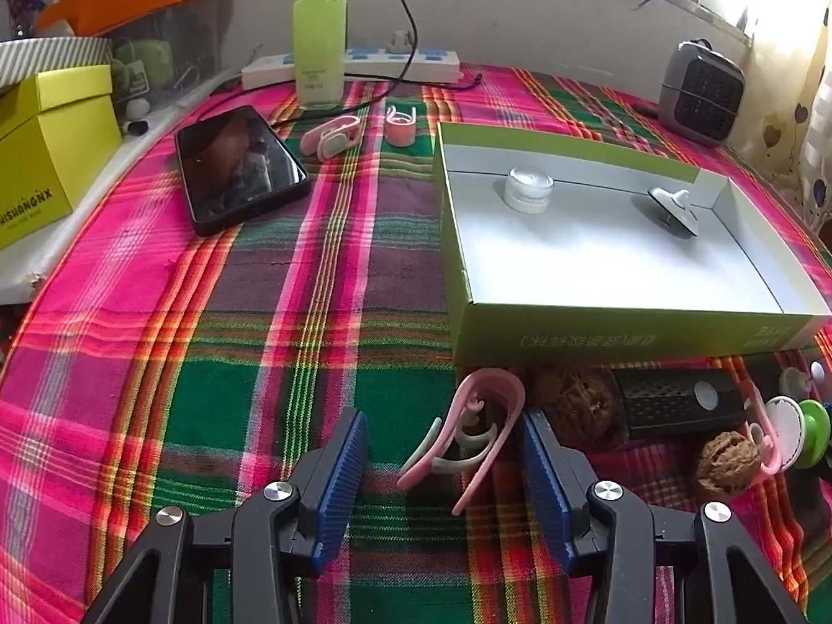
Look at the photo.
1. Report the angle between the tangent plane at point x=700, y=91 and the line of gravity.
6 deg
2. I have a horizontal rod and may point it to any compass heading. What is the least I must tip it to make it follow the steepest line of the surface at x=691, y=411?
8 deg
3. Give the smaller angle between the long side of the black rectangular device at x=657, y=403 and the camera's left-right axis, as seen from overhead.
3 deg
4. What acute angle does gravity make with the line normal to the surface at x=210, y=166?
3 deg
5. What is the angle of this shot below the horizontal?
51 deg
